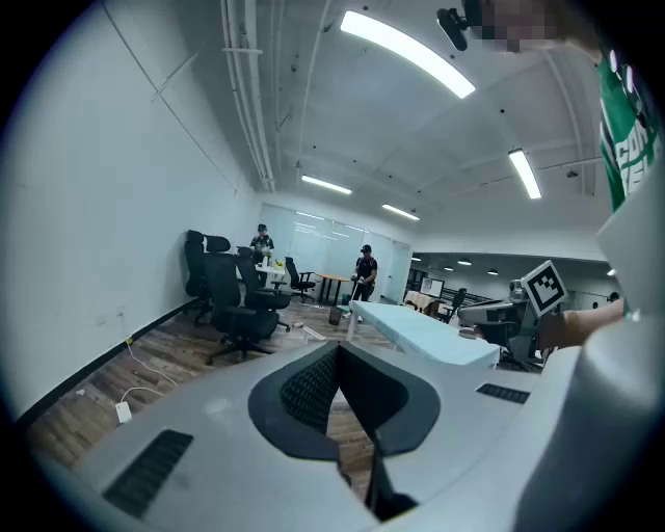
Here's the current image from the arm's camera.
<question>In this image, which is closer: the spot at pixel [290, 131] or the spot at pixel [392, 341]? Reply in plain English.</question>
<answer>That would be the spot at pixel [392, 341].</answer>
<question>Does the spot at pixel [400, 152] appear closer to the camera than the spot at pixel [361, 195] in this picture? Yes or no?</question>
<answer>Yes</answer>
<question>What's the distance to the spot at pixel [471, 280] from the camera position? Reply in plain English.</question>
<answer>4.53 m from the camera.</answer>
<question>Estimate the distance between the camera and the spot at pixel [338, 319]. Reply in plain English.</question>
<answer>Roughly 2.75 m.</answer>
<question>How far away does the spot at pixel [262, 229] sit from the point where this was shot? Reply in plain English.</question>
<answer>Somewhere near 3.08 m.</answer>
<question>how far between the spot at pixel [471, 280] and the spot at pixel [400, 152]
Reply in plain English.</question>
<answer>Roughly 4.84 m in a straight line.</answer>
